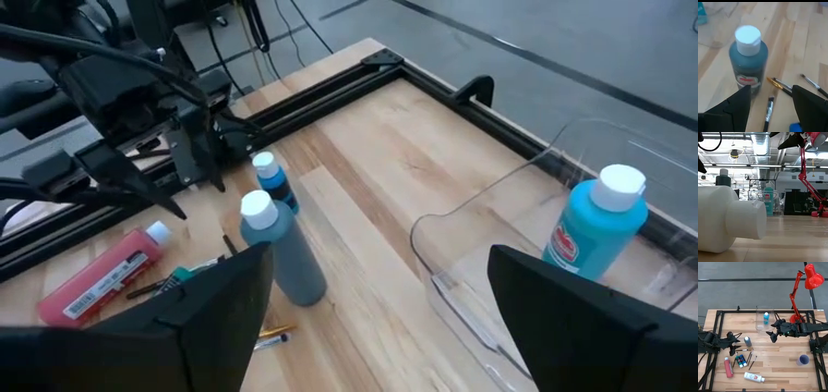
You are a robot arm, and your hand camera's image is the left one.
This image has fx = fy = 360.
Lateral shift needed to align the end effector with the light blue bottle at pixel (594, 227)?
Right: 17.0 cm.

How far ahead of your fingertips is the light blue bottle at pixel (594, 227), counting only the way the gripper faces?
~13.9 cm.

